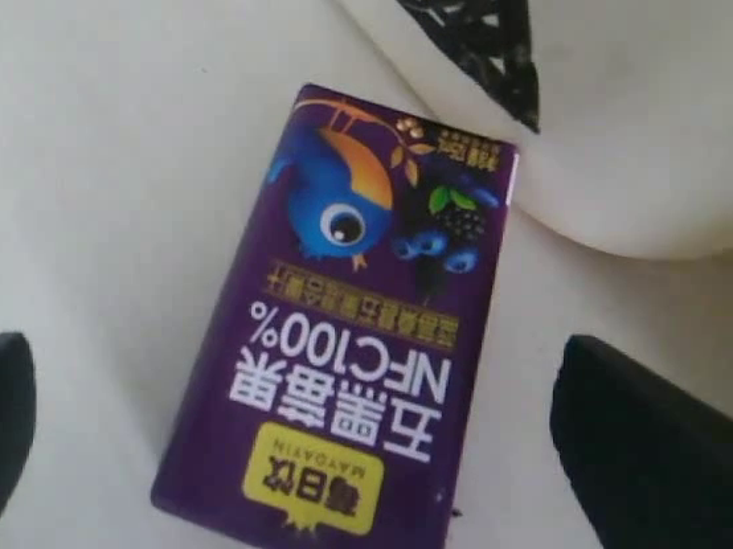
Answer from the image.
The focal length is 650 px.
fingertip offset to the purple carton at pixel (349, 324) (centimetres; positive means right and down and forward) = [0.8, -1.0, 0.2]
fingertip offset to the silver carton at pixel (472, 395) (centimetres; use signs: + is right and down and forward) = not in view
